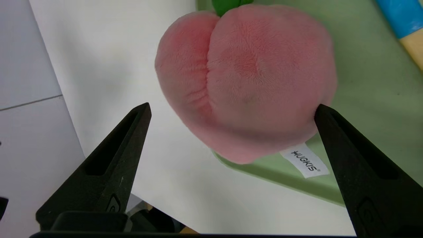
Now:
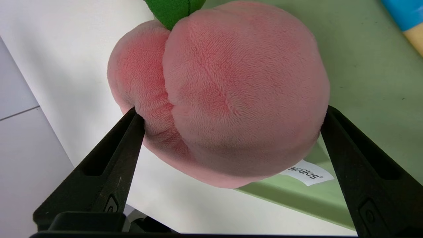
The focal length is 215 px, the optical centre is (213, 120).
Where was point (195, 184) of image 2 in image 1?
[206, 173]
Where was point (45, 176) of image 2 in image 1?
[56, 162]
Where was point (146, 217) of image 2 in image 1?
[152, 208]
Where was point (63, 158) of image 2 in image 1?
[75, 147]
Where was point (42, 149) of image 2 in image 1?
[57, 136]
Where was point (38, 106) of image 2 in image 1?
[61, 95]
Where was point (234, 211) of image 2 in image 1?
[241, 199]
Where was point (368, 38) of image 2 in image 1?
[373, 43]
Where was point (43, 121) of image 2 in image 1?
[63, 109]
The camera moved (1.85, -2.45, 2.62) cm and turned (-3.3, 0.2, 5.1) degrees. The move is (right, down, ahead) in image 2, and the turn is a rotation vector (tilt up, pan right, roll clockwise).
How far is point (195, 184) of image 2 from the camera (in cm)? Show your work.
Match in image 1: (206, 173)
Lens distortion: small
With the camera's turn undone = (206, 173) rotated by (3.3, -0.2, -5.1) degrees = (209, 160)
Parallax in y = 160 − 184 = -24 px
Pixels from centre = 160 − 120 = 40 px
Depth = (focal length × move down − pixels from centre × move ahead) / parallax = (215 × (-2.45) − 40 × 2.62) / (-24) = (-526.75 − 104.8) / (-24) = -631.55 / (-24) = 26.3 cm
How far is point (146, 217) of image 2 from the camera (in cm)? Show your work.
Match in image 1: (152, 208)
Lens distortion: small
With the camera's turn undone = (152, 208) rotated by (3.3, -0.2, -5.1) degrees = (160, 199)
Parallax in y = 199 − 217 = -18 px
Pixels from centre = 199 − 120 = 79 px
Depth = (focal length × move down − pixels from centre × move ahead) / parallax = (215 × (-2.45) − 79 × 2.62) / (-18) = (-526.75 − 206.98) / (-18) = -733.73 / (-18) = 40.8 cm
